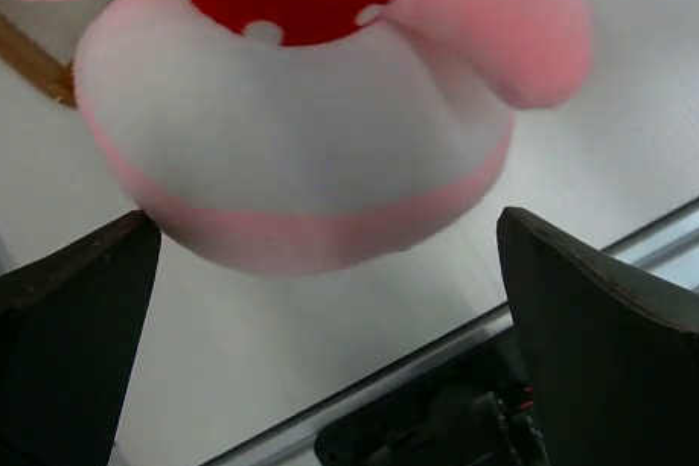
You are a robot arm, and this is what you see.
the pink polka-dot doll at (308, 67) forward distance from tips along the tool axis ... 6 mm
